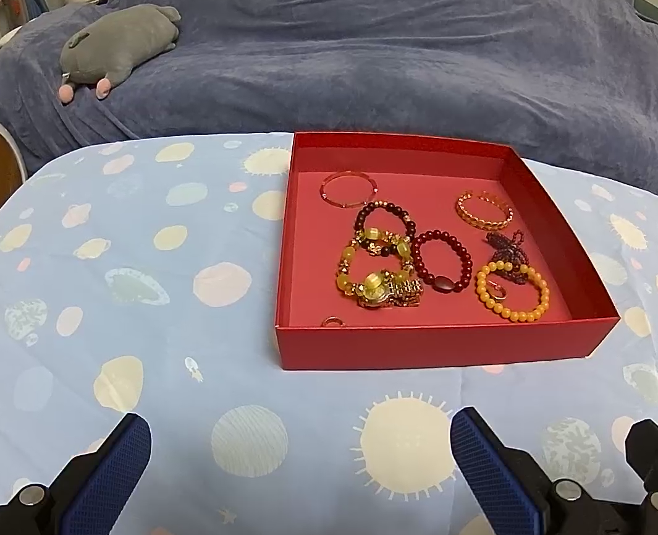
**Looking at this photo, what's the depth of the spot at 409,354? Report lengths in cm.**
22.7

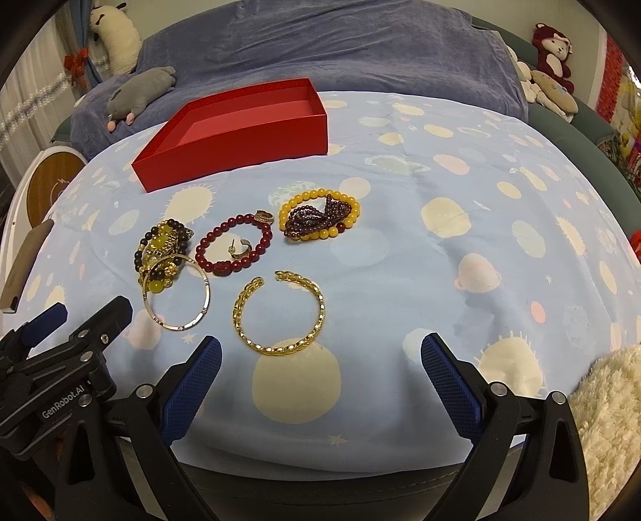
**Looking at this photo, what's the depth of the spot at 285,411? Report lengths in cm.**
12.1

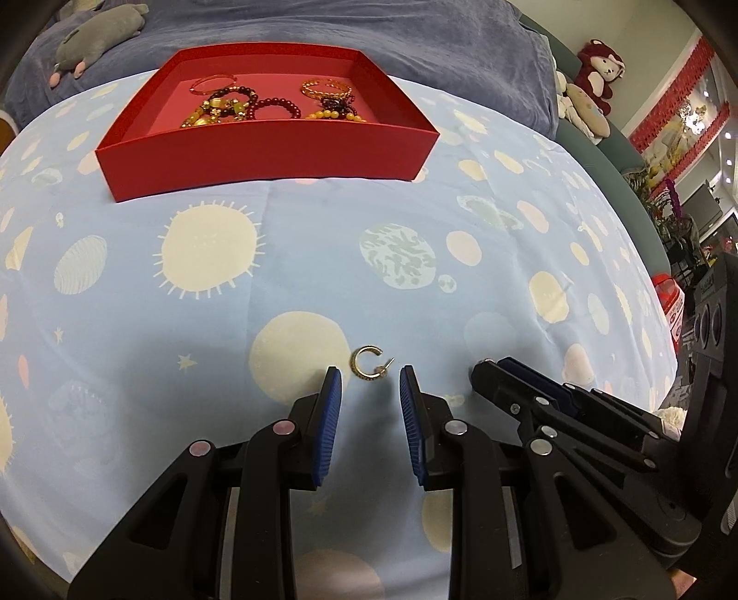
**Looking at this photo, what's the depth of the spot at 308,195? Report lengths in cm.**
18.0

